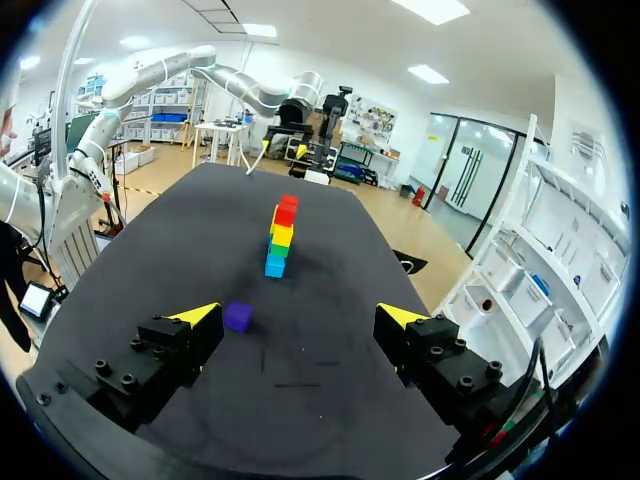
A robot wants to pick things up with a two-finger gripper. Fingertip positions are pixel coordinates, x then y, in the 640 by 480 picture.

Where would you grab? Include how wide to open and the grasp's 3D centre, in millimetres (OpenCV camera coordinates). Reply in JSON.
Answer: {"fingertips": [[268, 219], [298, 225]], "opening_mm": 51, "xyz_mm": [-39, -18, 357]}

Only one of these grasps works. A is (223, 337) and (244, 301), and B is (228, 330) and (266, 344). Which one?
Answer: A

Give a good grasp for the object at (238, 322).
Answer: [[222, 312], [256, 327]]

